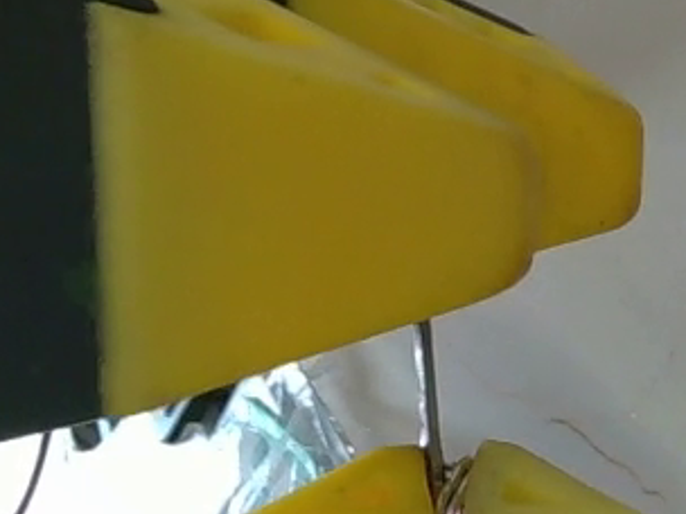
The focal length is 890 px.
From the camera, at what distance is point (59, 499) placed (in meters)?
0.484

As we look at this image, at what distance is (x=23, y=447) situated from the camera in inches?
21.54

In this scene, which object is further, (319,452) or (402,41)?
(319,452)

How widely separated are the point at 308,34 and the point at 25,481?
49.8 cm

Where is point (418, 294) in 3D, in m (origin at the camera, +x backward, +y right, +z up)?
(-0.078, 0.007, -0.003)

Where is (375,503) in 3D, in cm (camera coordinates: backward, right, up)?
(-8.1, 0.3, -2.2)

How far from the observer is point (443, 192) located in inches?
2.98

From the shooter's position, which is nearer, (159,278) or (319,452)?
(159,278)

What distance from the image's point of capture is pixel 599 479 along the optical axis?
0.223 m

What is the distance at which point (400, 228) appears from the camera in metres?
0.076

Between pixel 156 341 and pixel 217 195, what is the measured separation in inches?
0.51

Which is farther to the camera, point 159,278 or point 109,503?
point 109,503

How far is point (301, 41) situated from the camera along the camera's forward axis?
8.3cm

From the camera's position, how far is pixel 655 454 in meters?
0.212

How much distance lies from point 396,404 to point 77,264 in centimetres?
22.9

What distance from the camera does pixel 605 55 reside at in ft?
0.856

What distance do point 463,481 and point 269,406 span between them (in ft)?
0.876

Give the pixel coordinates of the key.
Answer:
[427, 393]
